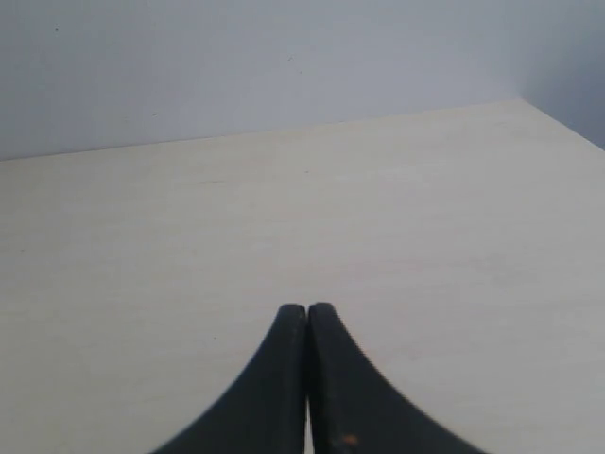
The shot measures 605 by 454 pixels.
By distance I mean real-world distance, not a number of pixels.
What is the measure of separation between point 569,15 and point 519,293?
45.1 cm

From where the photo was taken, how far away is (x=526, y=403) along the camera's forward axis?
302 millimetres

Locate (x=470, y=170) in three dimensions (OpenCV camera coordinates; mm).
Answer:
(201, -44, 557)

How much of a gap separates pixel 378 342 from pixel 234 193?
0.869 feet

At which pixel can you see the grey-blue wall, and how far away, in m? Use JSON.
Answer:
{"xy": [285, 66], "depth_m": 0.640}

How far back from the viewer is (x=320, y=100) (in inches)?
26.55

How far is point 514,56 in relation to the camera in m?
0.660

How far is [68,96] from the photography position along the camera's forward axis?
634 mm

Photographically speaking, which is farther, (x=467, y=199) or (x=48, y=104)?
(x=48, y=104)

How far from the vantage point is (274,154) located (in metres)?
0.622

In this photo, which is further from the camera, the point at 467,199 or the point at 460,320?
the point at 467,199

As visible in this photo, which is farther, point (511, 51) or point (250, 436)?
point (511, 51)

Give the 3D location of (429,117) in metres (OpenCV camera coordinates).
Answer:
(0.191, -0.134, 0.695)

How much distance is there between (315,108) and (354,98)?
58 millimetres

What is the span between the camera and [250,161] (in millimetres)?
610

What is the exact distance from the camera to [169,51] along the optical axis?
2.012 feet

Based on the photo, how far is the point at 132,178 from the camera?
58.7cm

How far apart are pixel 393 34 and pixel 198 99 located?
281 mm
